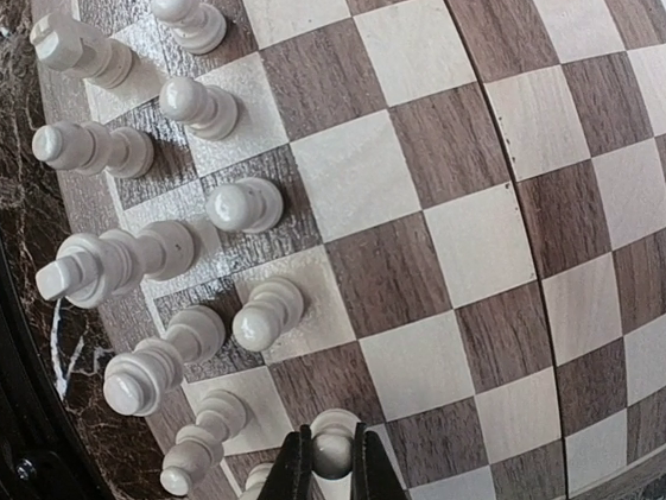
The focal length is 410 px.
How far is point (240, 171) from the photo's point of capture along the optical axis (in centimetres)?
11.6

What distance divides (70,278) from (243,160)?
0.06 meters

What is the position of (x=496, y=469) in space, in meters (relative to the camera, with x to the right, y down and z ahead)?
(0.058, 0.078, 0.122)

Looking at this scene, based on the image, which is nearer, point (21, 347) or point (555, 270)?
point (555, 270)

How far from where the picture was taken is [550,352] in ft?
0.38

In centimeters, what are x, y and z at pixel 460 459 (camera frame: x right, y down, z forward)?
(4.4, 7.2, 12.3)

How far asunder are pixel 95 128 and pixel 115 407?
0.229 feet

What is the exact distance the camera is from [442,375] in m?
0.12

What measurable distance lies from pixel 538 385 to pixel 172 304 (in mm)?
122

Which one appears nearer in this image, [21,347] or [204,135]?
[204,135]

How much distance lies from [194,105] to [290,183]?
0.04 metres

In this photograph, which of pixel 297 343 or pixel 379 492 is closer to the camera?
pixel 379 492

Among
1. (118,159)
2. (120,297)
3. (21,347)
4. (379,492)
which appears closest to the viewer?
(379,492)

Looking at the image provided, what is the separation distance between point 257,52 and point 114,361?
0.09 metres

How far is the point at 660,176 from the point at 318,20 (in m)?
0.12

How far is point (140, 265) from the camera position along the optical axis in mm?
91

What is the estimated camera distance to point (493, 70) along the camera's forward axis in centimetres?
10.6

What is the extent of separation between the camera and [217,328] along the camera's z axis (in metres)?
0.12

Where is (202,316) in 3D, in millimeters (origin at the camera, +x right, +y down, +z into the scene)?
(-39, 20, 115)

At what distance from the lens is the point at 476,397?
0.12 m

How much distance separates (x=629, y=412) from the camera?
0.12m

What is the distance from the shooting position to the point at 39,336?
0.519 ft

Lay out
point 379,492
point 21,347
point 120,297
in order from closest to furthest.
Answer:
point 379,492 → point 120,297 → point 21,347
